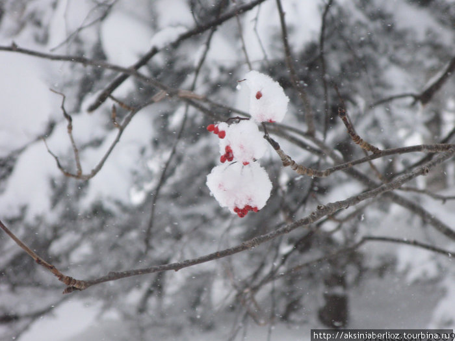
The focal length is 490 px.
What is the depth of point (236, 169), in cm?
50.3
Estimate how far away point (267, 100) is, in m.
0.461
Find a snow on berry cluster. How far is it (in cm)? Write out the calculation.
Location: (247, 149)
Opposite edges: (231, 211), (265, 75)
Size in the image = √((265 − 231)² + (211 − 75)²) = 140 px
Physical size ≈ 13.9 cm
Depth = focal length × physical size / size in the image = 490 × 13.9 / 140 = 48.6 cm
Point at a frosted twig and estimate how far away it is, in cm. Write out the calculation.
Location: (69, 133)
Opposite edges: (60, 92), (80, 175)
Size in the image = √((80 − 60)² + (175 − 92)²) = 85 px
Physical size ≈ 11.5 cm
Depth = focal length × physical size / size in the image = 490 × 11.5 / 85 = 66.3 cm
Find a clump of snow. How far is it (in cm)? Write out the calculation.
Location: (240, 187)
Opposite edges: (207, 180), (270, 193)
Size in the image = √((270 − 207)² + (193 − 180)²) = 64 px
Physical size ≈ 6.6 cm
Depth = focal length × physical size / size in the image = 490 × 6.6 / 64 = 50.5 cm
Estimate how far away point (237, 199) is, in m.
0.496
